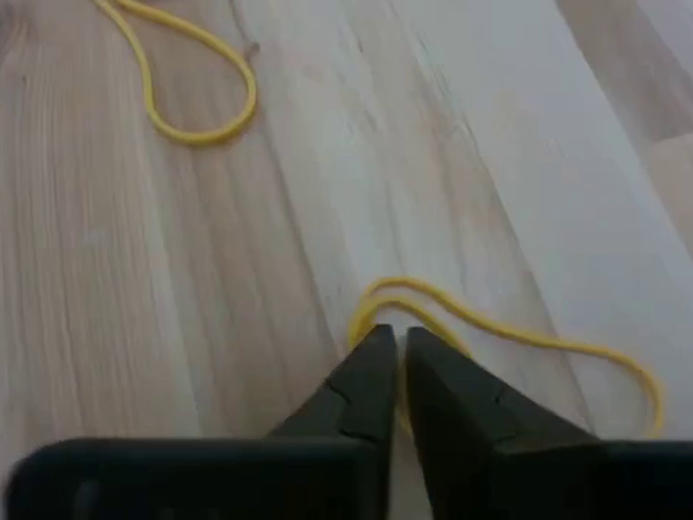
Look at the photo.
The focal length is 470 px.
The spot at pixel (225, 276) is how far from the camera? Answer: About 11.1 centimeters
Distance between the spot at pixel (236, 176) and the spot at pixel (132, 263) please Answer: About 3.2 centimeters
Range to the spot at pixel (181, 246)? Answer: About 11.3 centimeters
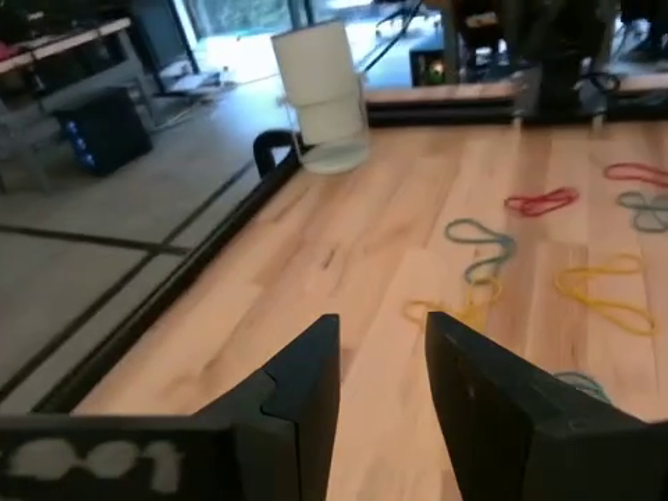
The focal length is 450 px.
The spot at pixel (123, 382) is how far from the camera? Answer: About 41.7 centimeters
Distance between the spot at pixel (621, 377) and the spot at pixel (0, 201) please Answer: About 383.7 centimeters
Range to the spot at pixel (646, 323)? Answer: About 34.9 centimeters
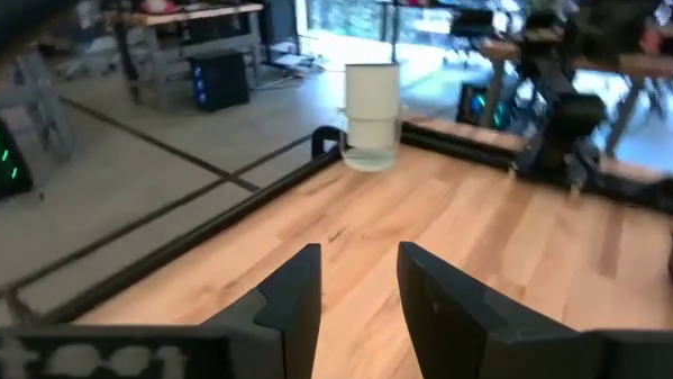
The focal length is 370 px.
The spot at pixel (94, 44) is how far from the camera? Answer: About 427.8 centimeters
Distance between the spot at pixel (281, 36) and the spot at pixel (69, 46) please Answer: About 245.0 centimeters
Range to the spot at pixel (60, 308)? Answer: About 41.3 centimeters
